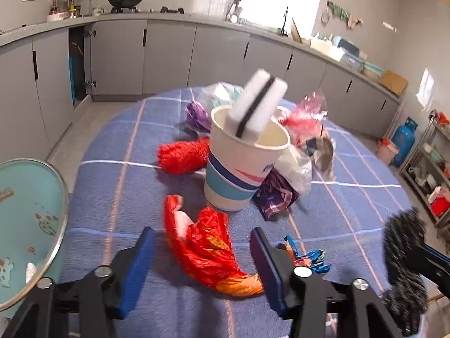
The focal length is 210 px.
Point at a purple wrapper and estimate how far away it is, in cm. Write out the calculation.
Position in the image: (276, 194)
Opposite edges: (258, 209), (287, 181)
Size in the image = √((287 - 258)² + (209 - 181)²) = 40 px
Physical size ≈ 4.2 cm
Distance from the camera = focal length · physical size / size in the image = 210 · 4.2 / 40 = 22.1 cm
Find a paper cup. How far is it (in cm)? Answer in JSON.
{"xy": [242, 166], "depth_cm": 16.3}
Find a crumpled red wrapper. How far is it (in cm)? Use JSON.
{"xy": [204, 244], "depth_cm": 13.0}
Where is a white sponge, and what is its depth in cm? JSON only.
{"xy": [257, 102], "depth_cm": 13.3}
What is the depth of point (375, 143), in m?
2.178
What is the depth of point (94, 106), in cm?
154.2
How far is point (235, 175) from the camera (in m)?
0.171
